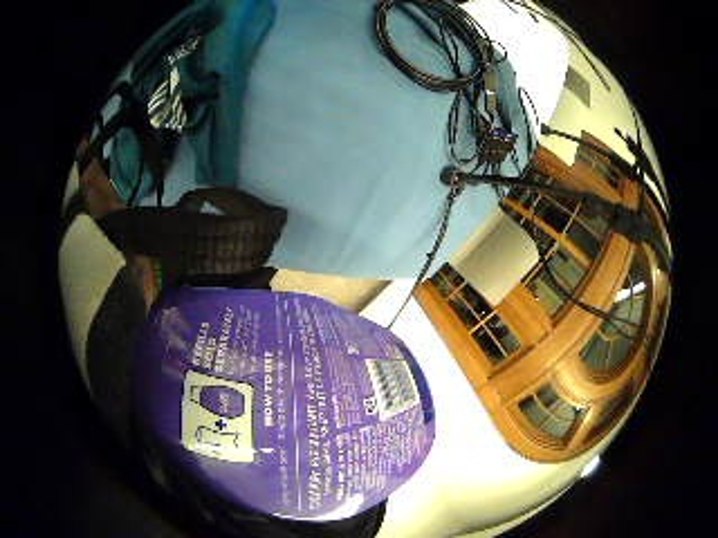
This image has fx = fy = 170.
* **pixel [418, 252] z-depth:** 351 mm.
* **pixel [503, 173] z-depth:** 265 mm.
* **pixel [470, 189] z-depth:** 272 mm.
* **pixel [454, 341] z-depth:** 1306 mm.
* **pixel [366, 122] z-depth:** 155 mm.
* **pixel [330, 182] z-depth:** 195 mm.
